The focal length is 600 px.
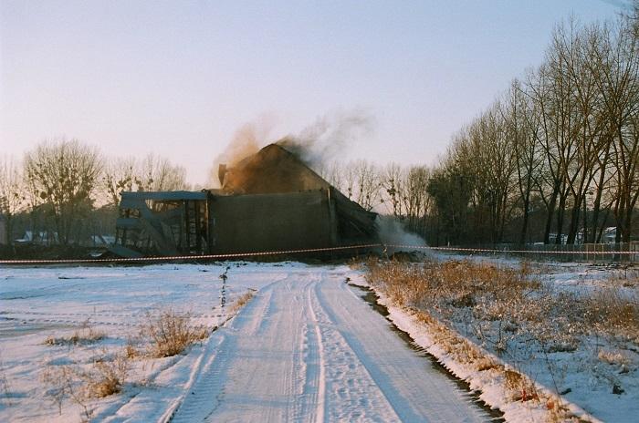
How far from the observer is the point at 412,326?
1101 centimetres

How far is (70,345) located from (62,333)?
5.40ft

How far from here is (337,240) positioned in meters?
39.5

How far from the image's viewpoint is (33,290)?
19844mm

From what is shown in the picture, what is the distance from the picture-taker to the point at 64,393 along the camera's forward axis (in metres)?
6.68

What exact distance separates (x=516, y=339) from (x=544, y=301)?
2.79 meters

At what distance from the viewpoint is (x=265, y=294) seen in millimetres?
17547

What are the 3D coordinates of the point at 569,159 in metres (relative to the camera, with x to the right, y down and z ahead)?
(16.99, -3.51, 41.09)

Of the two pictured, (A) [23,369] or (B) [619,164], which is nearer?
(A) [23,369]

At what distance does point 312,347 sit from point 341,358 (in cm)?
91

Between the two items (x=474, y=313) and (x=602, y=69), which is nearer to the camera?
(x=474, y=313)

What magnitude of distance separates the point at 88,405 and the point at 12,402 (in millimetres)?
1087

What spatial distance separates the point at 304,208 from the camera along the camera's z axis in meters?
39.0

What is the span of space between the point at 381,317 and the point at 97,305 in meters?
7.61

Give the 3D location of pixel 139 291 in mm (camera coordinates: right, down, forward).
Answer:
(-5751, 2548, 19266)

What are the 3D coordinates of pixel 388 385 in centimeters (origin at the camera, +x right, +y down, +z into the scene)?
(79, 199, 692)

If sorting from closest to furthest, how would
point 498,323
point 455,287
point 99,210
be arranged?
point 498,323 → point 455,287 → point 99,210

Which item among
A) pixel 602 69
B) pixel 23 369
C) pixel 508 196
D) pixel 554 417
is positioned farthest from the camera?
pixel 508 196

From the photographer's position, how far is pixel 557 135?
41.9 m

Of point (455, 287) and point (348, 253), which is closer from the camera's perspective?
point (455, 287)

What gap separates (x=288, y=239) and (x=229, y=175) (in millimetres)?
8801

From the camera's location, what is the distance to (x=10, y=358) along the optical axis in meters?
8.88

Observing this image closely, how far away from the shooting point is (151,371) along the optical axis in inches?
292
